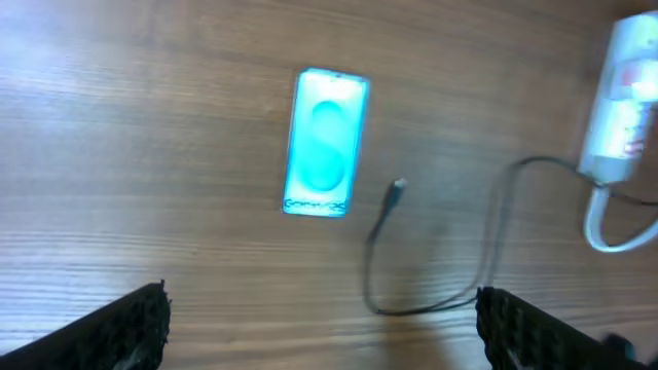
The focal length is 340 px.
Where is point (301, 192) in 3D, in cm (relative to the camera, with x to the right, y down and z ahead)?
(-2.9, 0.7, 34.6)

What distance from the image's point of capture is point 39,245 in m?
0.30

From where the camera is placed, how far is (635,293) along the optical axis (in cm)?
53.3

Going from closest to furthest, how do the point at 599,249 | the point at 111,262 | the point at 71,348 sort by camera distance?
the point at 71,348 < the point at 111,262 < the point at 599,249

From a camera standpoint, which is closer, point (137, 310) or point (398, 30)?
point (137, 310)

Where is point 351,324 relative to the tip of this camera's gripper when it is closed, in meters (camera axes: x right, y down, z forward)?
(0.027, 0.134, 0.306)

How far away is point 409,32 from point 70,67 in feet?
1.04

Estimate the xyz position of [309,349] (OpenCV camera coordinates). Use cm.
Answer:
(-2.4, 19.5, 39.3)

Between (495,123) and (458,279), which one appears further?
(458,279)

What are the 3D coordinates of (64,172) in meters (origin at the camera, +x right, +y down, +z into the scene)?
(-0.235, -0.012, 0.292)

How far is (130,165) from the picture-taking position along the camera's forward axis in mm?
305

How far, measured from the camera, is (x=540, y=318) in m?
0.07

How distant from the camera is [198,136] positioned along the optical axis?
1.035 ft

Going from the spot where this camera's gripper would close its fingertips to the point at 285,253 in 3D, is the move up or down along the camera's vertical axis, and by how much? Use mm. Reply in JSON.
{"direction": "down", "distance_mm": 40}

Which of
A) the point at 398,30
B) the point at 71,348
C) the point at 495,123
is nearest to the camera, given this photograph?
the point at 71,348

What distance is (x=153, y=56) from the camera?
293 millimetres

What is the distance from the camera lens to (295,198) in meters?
0.35

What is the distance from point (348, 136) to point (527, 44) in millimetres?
250

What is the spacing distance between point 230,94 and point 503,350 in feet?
0.98

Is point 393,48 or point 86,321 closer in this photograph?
point 86,321

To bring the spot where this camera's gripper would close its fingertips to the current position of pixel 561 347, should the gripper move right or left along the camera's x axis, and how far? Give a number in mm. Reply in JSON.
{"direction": "right", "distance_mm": 47}

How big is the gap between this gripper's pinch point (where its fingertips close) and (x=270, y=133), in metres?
0.26

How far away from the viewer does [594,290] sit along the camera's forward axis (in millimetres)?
506

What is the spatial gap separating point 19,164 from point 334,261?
0.31 meters

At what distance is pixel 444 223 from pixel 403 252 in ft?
0.21

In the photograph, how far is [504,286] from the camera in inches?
17.91

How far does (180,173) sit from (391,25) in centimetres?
25.9
